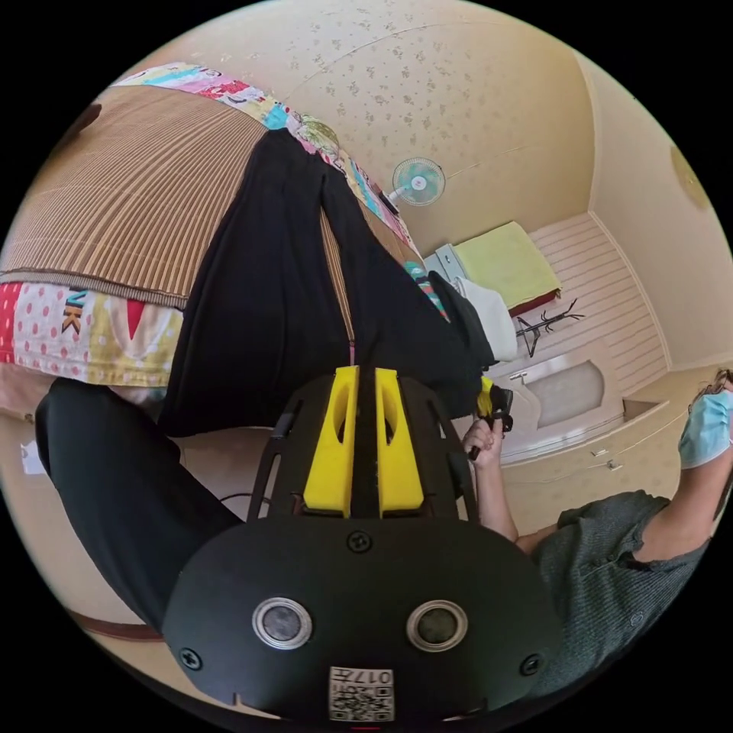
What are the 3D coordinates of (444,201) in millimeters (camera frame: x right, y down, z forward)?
(878, -2046, 1959)

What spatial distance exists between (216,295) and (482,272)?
3.172 meters

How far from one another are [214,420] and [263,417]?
97 millimetres

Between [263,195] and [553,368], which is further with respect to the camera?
[553,368]

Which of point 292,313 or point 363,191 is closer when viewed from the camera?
point 292,313

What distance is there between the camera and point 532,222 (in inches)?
87.30

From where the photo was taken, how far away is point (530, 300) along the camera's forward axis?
2243mm

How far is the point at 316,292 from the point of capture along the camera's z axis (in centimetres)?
44.6

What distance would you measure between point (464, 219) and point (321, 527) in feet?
10.810

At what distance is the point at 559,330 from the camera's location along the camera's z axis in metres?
2.241

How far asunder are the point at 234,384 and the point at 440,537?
33.7cm

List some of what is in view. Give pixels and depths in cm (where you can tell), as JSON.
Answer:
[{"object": "pants", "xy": [268, 290], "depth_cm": 34.0}, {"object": "striped mat", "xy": [130, 191]}, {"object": "small fan", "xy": [418, 181]}, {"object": "bed", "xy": [92, 328]}]

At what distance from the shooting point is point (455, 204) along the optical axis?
6.592 feet

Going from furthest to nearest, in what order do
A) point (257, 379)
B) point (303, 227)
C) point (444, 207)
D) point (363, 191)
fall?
point (444, 207), point (363, 191), point (303, 227), point (257, 379)

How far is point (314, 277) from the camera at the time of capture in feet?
1.494

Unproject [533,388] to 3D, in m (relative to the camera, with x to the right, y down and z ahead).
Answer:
(2.267, 0.189, 2.484)

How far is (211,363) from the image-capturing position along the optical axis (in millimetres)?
253

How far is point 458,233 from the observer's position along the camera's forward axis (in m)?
2.486
